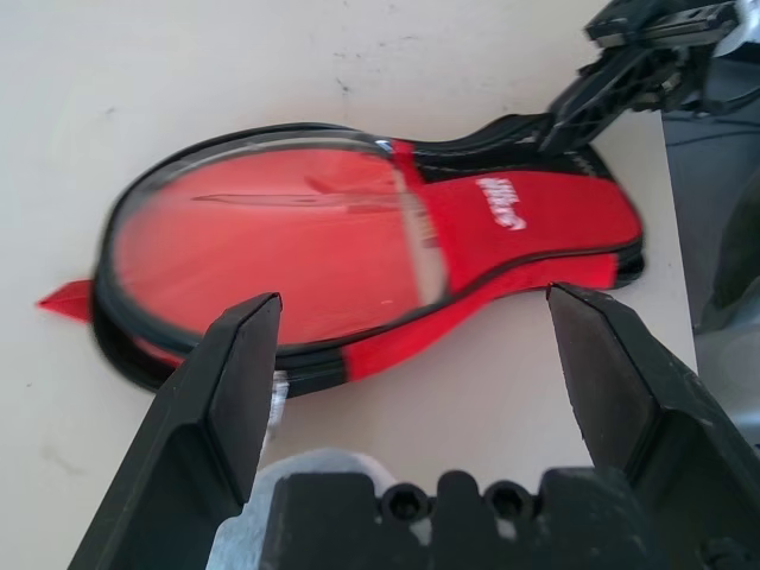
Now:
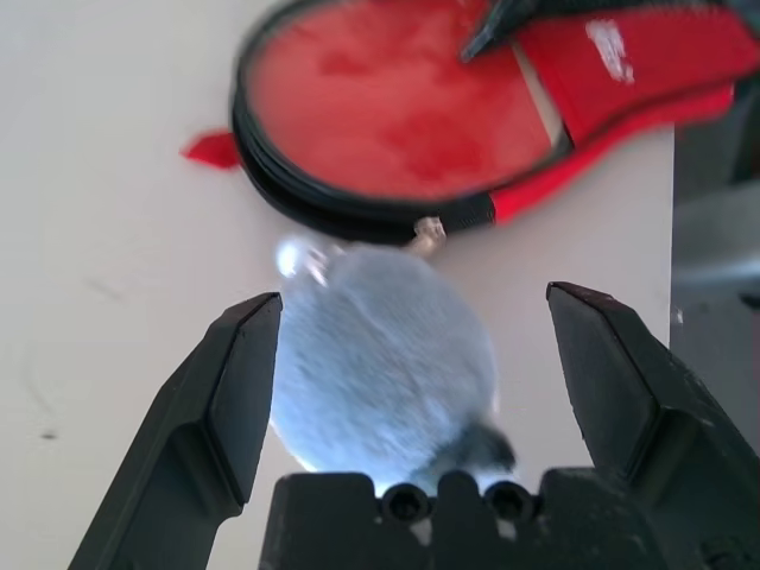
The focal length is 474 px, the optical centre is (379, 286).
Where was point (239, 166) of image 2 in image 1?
hidden
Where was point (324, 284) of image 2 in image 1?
hidden
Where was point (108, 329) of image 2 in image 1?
[88, 502]
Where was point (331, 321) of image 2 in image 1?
hidden
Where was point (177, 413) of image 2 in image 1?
on the gripper
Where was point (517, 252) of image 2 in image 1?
[529, 412]
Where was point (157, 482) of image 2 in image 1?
on the gripper
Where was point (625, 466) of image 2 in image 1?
on the gripper
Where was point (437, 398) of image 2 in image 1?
out of view
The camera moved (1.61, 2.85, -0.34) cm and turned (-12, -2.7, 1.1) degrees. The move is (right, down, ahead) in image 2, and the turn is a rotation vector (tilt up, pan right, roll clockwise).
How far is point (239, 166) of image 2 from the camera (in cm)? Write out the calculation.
Same point in image 1: hidden, so can't triangulate
Estimated depth ≈ 25.5 cm
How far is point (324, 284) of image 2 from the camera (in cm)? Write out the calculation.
Same point in image 1: hidden, so can't triangulate
Estimated depth ≈ 16.3 cm
